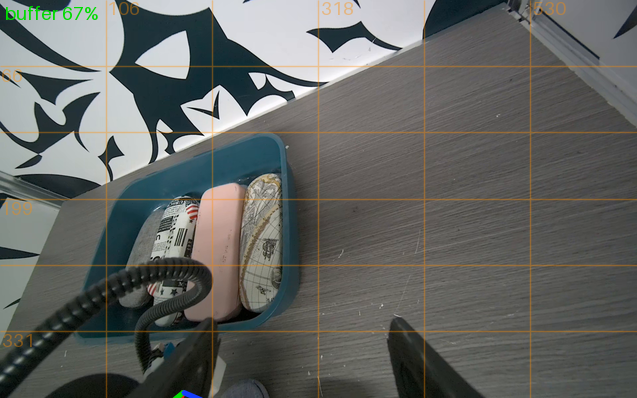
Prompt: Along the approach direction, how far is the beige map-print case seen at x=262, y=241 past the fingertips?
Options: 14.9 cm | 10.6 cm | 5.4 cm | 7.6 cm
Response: 14.9 cm

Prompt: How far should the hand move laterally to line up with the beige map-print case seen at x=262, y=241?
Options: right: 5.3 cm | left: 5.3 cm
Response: left: 5.3 cm

